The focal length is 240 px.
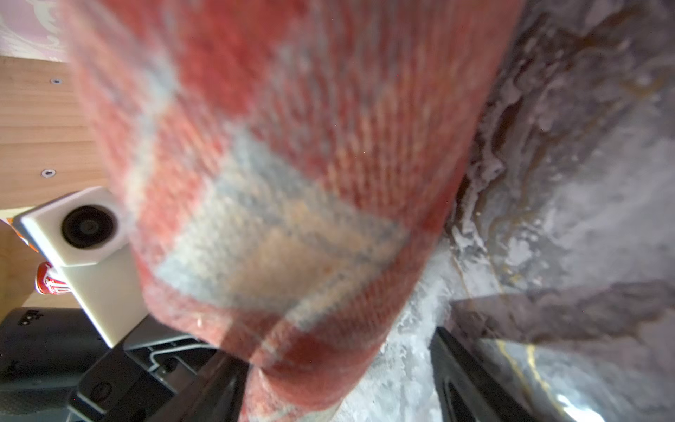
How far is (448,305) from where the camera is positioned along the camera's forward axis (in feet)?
0.319

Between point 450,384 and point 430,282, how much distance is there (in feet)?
0.112

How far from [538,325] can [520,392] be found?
0.025m

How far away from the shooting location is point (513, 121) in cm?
6.9

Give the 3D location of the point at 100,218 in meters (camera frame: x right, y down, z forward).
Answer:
(-0.146, 0.007, 0.146)

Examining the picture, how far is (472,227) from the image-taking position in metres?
0.084

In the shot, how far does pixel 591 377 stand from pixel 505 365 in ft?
0.074

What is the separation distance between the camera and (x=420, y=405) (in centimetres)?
11.9

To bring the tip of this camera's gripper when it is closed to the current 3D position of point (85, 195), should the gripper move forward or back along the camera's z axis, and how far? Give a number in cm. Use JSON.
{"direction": "forward", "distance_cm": 4.6}

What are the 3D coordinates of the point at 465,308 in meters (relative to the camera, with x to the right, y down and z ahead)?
(0.049, 0.036, 0.090)

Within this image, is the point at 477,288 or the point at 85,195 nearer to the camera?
the point at 477,288

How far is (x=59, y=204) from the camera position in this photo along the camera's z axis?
13.2cm

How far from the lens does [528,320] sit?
0.239ft

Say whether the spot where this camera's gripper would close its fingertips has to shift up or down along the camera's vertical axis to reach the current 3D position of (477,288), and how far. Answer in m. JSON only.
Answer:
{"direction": "up", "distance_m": 0.023}

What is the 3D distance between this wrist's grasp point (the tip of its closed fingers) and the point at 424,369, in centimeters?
5.0

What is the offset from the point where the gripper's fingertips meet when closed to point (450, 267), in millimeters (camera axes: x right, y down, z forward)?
(44, -28, -1)

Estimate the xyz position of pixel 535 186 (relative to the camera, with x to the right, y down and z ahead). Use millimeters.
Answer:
(56, -6, 67)

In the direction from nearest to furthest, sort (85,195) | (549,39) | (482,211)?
(549,39)
(482,211)
(85,195)

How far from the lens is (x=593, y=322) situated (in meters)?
0.060

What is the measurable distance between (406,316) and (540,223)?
0.073m

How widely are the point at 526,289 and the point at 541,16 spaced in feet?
0.232

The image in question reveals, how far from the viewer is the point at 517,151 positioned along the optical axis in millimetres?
70

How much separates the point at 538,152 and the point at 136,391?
0.229m

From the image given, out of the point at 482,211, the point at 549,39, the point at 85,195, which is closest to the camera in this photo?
the point at 549,39

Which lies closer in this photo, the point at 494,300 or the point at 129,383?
the point at 494,300

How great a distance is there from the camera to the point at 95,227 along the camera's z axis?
0.473 ft
